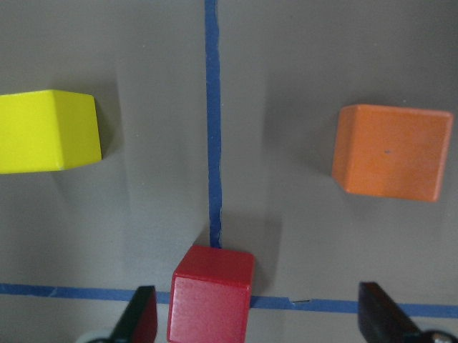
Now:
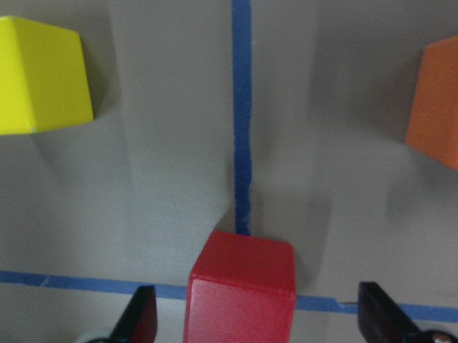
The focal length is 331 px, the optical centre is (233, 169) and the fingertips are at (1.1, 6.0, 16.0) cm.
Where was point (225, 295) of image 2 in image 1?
[199, 288]
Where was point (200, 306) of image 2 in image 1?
[180, 298]
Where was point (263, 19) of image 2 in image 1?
[228, 89]
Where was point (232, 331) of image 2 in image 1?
[205, 318]
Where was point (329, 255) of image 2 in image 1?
[282, 262]
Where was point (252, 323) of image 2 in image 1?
[220, 310]
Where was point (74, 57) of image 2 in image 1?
[90, 114]
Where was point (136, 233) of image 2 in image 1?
[131, 249]
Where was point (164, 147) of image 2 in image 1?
[155, 180]
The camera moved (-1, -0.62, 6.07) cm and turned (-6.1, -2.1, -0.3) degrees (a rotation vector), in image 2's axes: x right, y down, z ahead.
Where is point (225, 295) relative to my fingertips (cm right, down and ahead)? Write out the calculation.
Match in image 1: (199, 288)
Lens distortion: small
With the camera's turn undone = (199, 288) rotated by (6.1, 2.1, 0.3) degrees = (212, 249)
Disparity in y = 249 - 295 = -46 px
Pixels from centre = 249 - 169 = 80 px
Depth = (focal length * move down - pixels from centre * move ahead) / disparity = (331 * (-0.62) - 80 * 6.07) / (-46) = (-205.22 - 485.6) / (-46) = -690.82 / (-46) = 15.0 cm
Right of the camera = (x - centre x) * depth / focal length = (225 - 233) * 15.0 / 331 = -0.4 cm
Down from the camera = (y - centre y) * depth / focal length = (295 - 169) * 15.0 / 331 = 5.7 cm
From the fingertips = (right, down, depth) - fingertips = (-0.4, 5.7, 15.0) - (1.1, 6.0, 16.0) = (-1.5, -0.3, -1.0) cm
If I closed now, would that point be between the fingertips? yes
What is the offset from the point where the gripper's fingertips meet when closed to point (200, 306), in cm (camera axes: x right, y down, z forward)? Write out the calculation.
Match in image 1: (180, 298)
Lens distortion: small
With the camera's turn undone = (180, 298) rotated by (6.1, 2.1, 0.3) degrees = (193, 258)
Disparity in y = 258 - 306 = -48 px
Pixels from centre = 258 - 169 = 89 px
Depth = (focal length * move down - pixels from centre * move ahead) / disparity = (331 * (-0.62) - 89 * 6.07) / (-48) = (-205.22 - 540.23) / (-48) = -745.45 / (-48) = 15.5 cm
Right of the camera = (x - centre x) * depth / focal length = (200 - 233) * 15.5 / 331 = -1.5 cm
Down from the camera = (y - centre y) * depth / focal length = (306 - 169) * 15.5 / 331 = 6.4 cm
From the fingertips = (right, down, depth) - fingertips = (-1.5, 6.4, 15.5) - (1.1, 6.0, 16.0) = (-2.6, 0.4, -0.5) cm
If I closed now, would that point be between the fingertips? maybe
